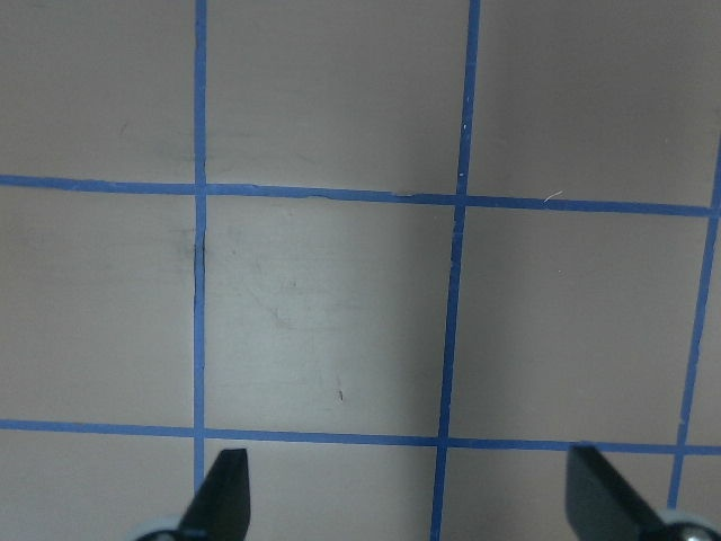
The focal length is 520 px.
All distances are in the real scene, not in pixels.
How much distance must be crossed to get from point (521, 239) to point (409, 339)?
142 millimetres

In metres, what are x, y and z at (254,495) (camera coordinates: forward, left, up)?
(0.524, 0.112, -0.227)

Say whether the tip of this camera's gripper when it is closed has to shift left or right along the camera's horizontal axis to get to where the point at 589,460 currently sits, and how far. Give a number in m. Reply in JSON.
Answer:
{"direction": "right", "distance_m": 0.046}

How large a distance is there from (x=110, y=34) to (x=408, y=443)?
0.469 meters

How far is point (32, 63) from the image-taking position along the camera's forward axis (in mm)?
462

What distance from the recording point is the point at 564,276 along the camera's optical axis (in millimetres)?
497

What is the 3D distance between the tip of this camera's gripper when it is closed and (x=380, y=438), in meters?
0.373

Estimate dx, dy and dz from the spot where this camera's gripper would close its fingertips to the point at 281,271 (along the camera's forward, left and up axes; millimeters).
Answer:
(332, 92, 57)

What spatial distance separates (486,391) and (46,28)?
52.4 cm

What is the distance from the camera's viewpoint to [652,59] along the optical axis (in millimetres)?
470

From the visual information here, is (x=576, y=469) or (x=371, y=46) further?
(x=371, y=46)

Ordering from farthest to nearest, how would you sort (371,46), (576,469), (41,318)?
(41,318)
(371,46)
(576,469)

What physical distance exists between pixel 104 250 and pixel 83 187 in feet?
0.197

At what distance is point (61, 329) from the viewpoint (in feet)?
1.631

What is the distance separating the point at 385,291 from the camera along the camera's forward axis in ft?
1.629

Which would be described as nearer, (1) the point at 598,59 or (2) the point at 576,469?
(2) the point at 576,469

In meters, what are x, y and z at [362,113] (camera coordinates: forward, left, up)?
(0.473, 0.003, 0.142)

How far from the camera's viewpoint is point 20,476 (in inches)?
20.38

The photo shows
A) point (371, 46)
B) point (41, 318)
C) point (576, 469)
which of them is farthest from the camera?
point (41, 318)

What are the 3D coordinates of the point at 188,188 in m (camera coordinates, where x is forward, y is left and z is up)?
(0.480, 0.163, 0.075)

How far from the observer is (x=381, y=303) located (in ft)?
1.635

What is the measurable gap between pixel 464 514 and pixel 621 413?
18.7 cm

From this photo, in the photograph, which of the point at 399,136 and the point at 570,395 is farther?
the point at 570,395

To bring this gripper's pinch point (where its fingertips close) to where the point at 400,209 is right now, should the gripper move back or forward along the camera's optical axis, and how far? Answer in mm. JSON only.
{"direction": "forward", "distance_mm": 325}

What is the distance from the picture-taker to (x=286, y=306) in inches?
19.57

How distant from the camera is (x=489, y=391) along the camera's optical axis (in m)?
0.512

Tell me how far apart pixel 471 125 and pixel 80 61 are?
35.5cm
